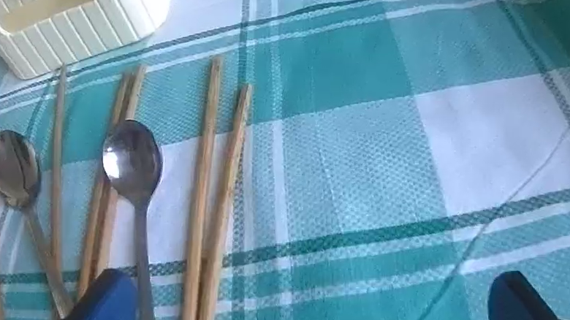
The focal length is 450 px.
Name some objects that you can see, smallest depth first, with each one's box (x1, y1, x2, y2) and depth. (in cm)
wooden chopstick: [77, 72, 131, 298]; 22.1 cm
wooden chopstick: [94, 64, 146, 278]; 23.1 cm

